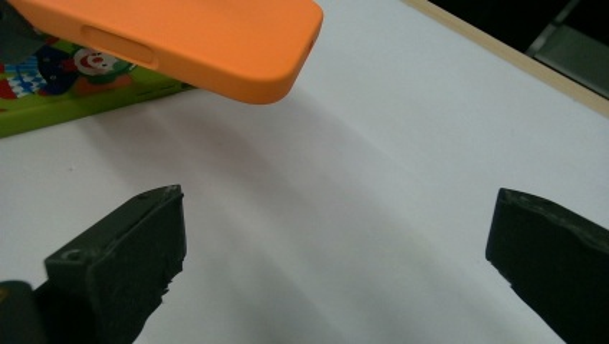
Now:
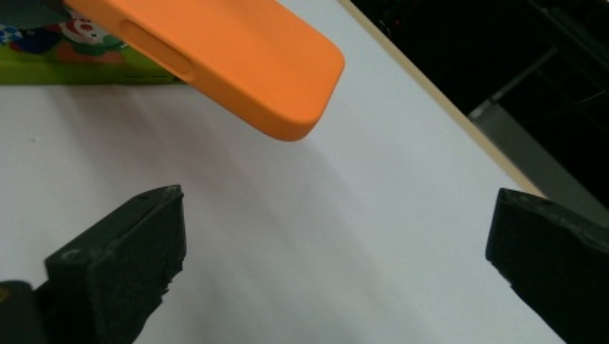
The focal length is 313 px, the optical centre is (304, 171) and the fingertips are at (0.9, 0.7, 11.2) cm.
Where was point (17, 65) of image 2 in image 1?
[47, 107]
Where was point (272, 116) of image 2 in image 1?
[234, 80]
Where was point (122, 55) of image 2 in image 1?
[131, 76]
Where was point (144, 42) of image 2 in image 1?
[109, 43]
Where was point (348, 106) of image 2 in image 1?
[365, 69]
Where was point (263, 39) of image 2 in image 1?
[228, 16]
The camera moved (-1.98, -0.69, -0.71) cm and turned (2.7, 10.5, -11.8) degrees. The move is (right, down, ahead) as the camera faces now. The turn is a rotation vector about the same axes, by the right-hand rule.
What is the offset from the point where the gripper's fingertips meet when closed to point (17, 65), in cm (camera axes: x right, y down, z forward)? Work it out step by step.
In image 1: (47, 107)
Lens distortion: small
With the camera's turn undone = (47, 107) rotated by (-2.7, -10.5, 11.8) degrees = (-40, 45)
Shift in x = -40 − 17 = -57 px
Pixels from centre = -40 − 304 = -344 px
Depth = (focal length × move right − pixels from centre × move ahead) / shift = (313 × (-1.98) − (-344) × (-0.71)) / (-57) = (-619.74 − 244.24) / (-57) = -863.98 / (-57) = 15.2 cm
Right of the camera = (x − centre x) × depth / focal length = (17 − 304) × 15.2 / 313 = -13.9 cm
Down from the camera = (y − centre y) × depth / focal length = (65 − 171) × 15.2 / 313 = -5.1 cm
From the fingertips = (right, down, depth) − fingertips = (-13.9, -5.1, 15.2) − (0.9, 0.7, 11.2) = (-14.8, -5.8, 4.0) cm
Between the fingers? no
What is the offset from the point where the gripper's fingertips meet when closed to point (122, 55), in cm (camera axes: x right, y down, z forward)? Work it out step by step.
In image 1: (131, 76)
Lens distortion: small
With the camera's turn undone = (131, 76) rotated by (-2.7, -10.5, 11.8) degrees = (77, 38)
Shift in x = 77 − 122 = -45 px
Pixels from centre = 77 − 304 = -227 px
Depth = (focal length × move right − pixels from centre × move ahead) / shift = (313 × (-1.98) − (-227) × (-0.71)) / (-45) = (-619.74 − 161.17) / (-45) = -780.91 / (-45) = 17.4 cm
Right of the camera ≈ -10.2 cm
Down from the camera ≈ -6.6 cm
From the fingertips = (right, down, depth) − fingertips = (-10.2, -6.6, 17.4) − (0.9, 0.7, 11.2) = (-11.1, -7.3, 6.2) cm
Between the fingers? no
